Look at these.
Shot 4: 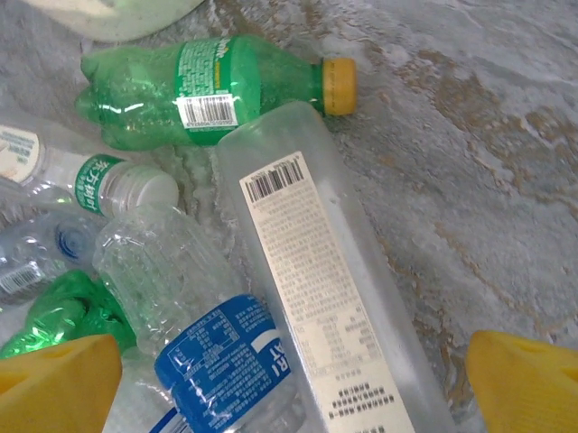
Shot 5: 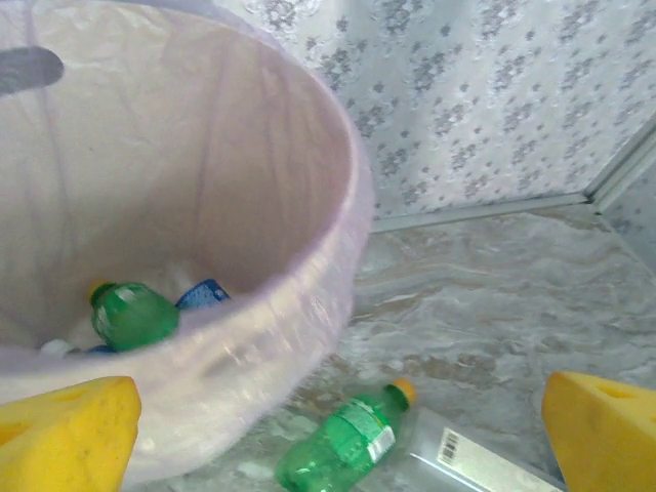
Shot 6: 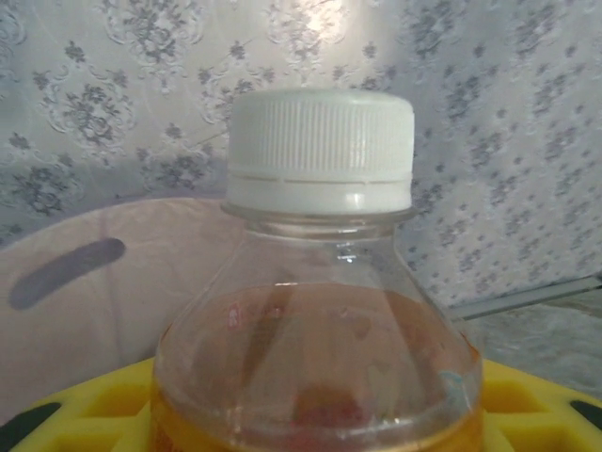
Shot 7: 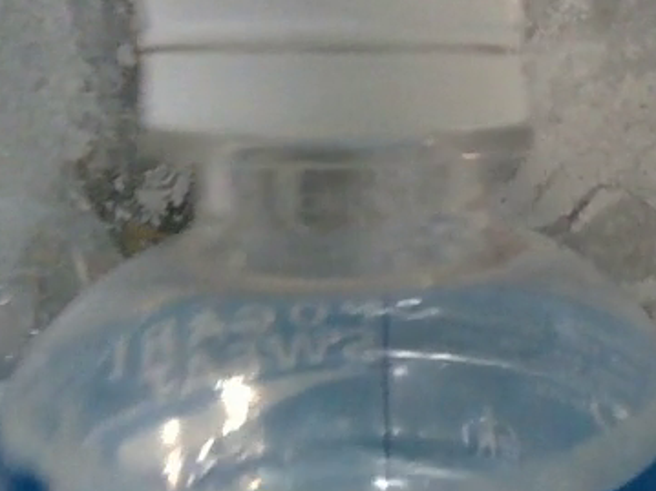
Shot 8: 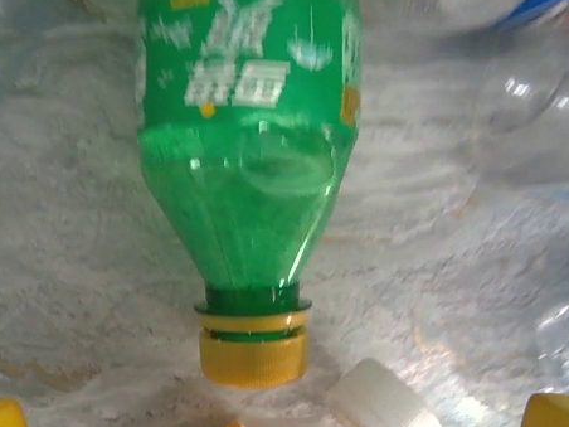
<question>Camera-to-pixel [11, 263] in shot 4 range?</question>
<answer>217 mm.</answer>
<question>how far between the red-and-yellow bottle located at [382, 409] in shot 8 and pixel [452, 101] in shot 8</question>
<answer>116 mm.</answer>
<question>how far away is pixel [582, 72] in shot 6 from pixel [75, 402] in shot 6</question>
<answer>527 mm.</answer>
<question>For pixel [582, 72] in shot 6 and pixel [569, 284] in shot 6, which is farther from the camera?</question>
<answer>Pixel [569, 284] in shot 6.</answer>
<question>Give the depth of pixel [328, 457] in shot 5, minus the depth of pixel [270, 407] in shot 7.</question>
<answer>273 mm.</answer>
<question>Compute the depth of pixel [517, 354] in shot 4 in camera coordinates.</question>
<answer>75 mm.</answer>
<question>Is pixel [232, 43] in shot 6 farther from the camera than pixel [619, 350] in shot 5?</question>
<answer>No.</answer>
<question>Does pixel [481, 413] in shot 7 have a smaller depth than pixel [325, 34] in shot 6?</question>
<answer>Yes.</answer>
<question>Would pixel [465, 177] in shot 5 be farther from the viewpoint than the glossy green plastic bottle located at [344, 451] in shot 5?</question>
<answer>Yes.</answer>
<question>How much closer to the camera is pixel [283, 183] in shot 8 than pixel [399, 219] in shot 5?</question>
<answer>509 mm.</answer>
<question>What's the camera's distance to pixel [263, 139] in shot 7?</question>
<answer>86 mm.</answer>
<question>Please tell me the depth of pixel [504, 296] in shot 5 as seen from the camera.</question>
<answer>563 mm.</answer>
